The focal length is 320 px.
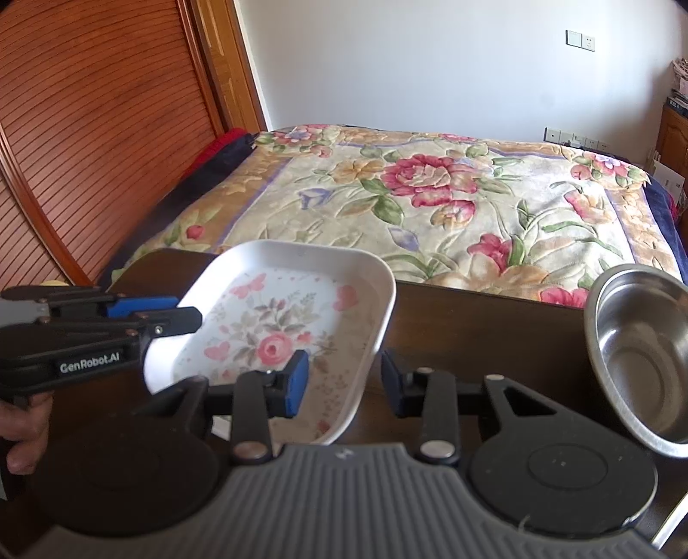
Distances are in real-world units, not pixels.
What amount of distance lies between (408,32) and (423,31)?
77mm

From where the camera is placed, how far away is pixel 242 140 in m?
0.99

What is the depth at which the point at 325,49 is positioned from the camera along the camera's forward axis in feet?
4.74

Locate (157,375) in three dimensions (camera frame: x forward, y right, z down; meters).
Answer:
(0.167, -0.117, 0.057)

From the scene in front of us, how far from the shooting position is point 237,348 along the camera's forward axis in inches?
7.83

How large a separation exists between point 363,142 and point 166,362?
39.15 inches

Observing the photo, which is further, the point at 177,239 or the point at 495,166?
the point at 495,166

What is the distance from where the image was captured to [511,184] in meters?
0.75

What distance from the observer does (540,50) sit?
104.1cm

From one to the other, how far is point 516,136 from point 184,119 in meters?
1.62

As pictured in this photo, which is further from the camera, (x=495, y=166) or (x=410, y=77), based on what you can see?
(x=410, y=77)

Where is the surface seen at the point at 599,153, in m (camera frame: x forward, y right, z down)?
(1.265, 1.443, -0.740)

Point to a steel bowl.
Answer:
[637,353]

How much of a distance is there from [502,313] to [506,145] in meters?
0.96

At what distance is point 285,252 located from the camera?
0.24m

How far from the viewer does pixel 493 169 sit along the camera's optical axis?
804 millimetres

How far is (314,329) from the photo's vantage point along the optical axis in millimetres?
201

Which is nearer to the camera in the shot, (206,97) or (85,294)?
(85,294)
